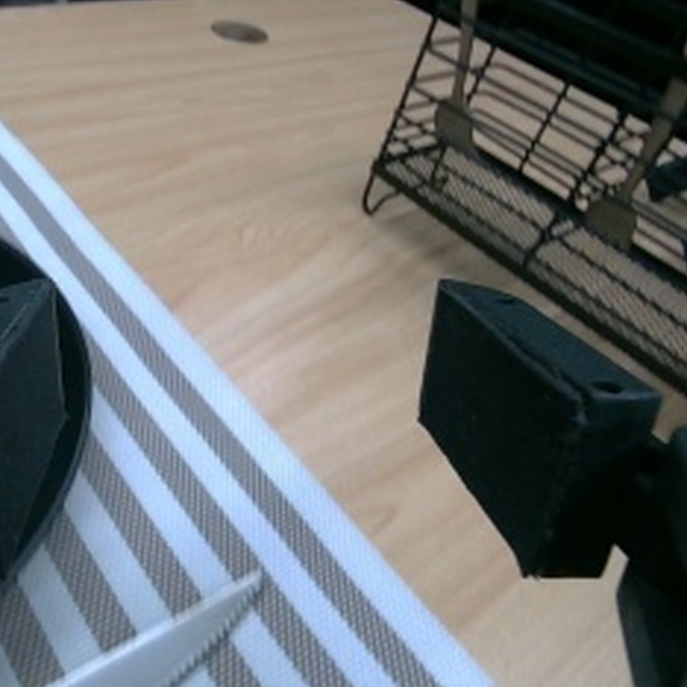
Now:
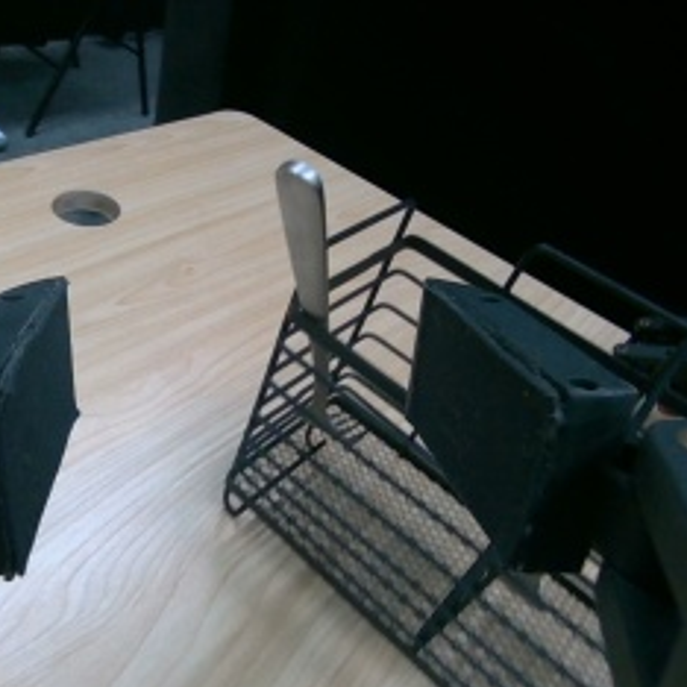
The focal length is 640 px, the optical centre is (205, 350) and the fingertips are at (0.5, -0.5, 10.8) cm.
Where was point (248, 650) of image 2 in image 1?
[382, 283]
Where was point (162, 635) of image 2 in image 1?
[316, 264]
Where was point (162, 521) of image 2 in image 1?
[314, 208]
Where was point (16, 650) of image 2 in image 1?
[207, 252]
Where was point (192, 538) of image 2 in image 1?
[336, 221]
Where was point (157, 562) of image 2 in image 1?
[308, 230]
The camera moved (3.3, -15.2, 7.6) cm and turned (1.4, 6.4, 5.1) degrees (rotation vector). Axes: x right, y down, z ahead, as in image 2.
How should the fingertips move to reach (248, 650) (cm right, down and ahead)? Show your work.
In image 1: (382, 283)
Lens distortion: small
Without the rotation = (382, 283) rotated by (-1.4, -6.4, -5.1) degrees = (301, 288)
Shift in y = 288 − 650 = -362 px
Pixels from centre = 288 − 350 = -62 px
Depth = (focal length × move down − pixels from centre × move ahead) ÷ shift = (640 × (-15.2) − (-62) × 7.6) ÷ (-362) = (-9728 − (-471.2)) ÷ (-362) = -9256.8 ÷ (-362) = 25.6 cm
Right of the camera = (x − centre x) × depth ÷ focal length = (248 − 205) × 25.6 ÷ 640 = 1.7 cm
Down from the camera = (y − centre y) × depth ÷ focal length = (650 − 350) × 25.6 ÷ 640 = 12.0 cm
From the fingertips = (right, down, depth) − fingertips = (1.7, 12.0, 25.6) − (0.5, -0.5, 10.8) = (1.2, 12.5, 14.8) cm
Between the fingers? no
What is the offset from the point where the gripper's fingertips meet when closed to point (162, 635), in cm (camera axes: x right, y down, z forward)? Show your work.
In image 1: (316, 264)
Lens distortion: small
Without the rotation = (316, 264) rotated by (-1.4, -6.4, -5.1) degrees = (236, 275)
Shift in y = 275 − 635 = -360 px
Pixels from centre = 275 − 350 = -75 px
Depth = (focal length × move down − pixels from centre × move ahead) ÷ shift = (640 × (-15.2) − (-75) × 7.6) ÷ (-360) = (-9728 − (-570)) ÷ (-360) = -9158 ÷ (-360) = 25.4 cm
Right of the camera = (x − centre x) × depth ÷ focal length = (162 − 205) × 25.4 ÷ 640 = -1.7 cm
Down from the camera = (y − centre y) × depth ÷ focal length = (635 − 350) × 25.4 ÷ 640 = 11.3 cm
From the fingertips = (right, down, depth) − fingertips = (-1.7, 11.3, 25.4) − (0.5, -0.5, 10.8) = (-2.2, 11.8, 14.6) cm
Between the fingers? no
